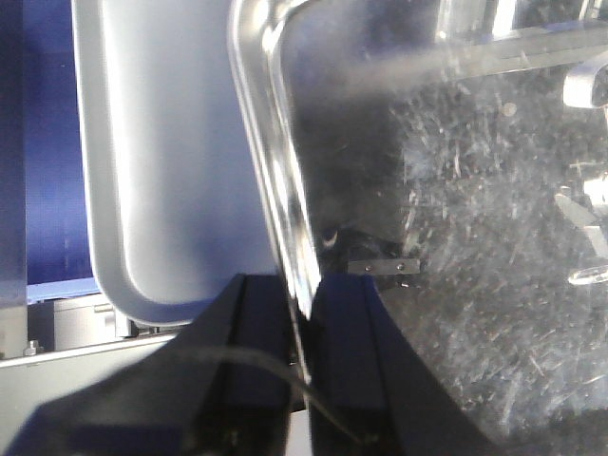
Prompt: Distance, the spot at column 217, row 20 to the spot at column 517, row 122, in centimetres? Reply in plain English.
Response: Measured in 3D, the distance from the spot at column 217, row 20 to the spot at column 517, row 122 is 14.2 centimetres.

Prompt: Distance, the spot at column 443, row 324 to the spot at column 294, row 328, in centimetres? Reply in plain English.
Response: Measured in 3D, the distance from the spot at column 443, row 324 to the spot at column 294, row 328 is 8.4 centimetres.

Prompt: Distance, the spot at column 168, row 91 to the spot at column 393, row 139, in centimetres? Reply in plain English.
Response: Measured in 3D, the distance from the spot at column 168, row 91 to the spot at column 393, row 139 is 11.9 centimetres.

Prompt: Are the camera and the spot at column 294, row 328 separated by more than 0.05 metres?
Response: yes

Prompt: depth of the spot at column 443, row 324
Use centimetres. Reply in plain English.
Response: The range from the camera to the spot at column 443, row 324 is 16.5 centimetres.

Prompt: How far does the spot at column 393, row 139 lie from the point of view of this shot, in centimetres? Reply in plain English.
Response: The estimated depth of the spot at column 393, row 139 from the camera is 16.2 centimetres.

